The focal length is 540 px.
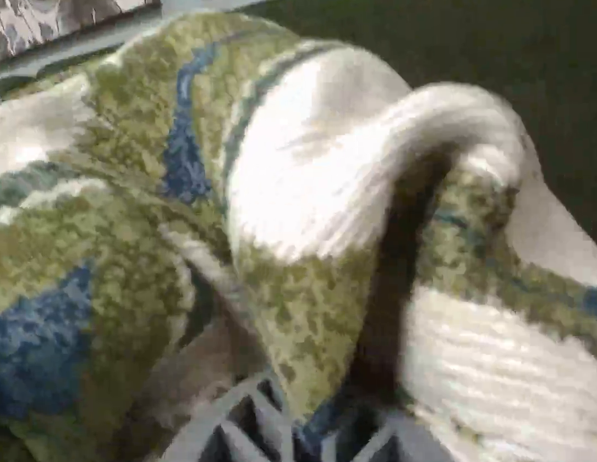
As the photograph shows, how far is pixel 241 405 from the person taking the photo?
0.099 meters

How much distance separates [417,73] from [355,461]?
427 millimetres

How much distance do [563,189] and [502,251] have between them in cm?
33.7

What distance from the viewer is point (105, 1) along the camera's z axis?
3.354 ft

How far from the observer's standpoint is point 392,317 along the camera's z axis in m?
0.104

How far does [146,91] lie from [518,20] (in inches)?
15.32

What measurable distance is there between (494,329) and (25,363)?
0.089 meters

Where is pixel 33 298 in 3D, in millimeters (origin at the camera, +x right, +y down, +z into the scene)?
(-54, 14, 105)

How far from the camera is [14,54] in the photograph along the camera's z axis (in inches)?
45.92

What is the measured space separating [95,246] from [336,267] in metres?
0.052

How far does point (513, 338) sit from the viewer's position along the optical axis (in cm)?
9.3

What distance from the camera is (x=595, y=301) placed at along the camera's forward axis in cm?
9.8

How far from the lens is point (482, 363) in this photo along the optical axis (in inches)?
3.68

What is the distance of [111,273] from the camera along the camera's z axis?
4.33 inches

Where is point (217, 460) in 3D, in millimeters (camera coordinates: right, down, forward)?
(-14, 40, 90)

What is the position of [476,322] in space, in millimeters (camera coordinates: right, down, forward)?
(32, 17, 96)

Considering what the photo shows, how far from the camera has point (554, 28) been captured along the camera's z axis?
410 millimetres
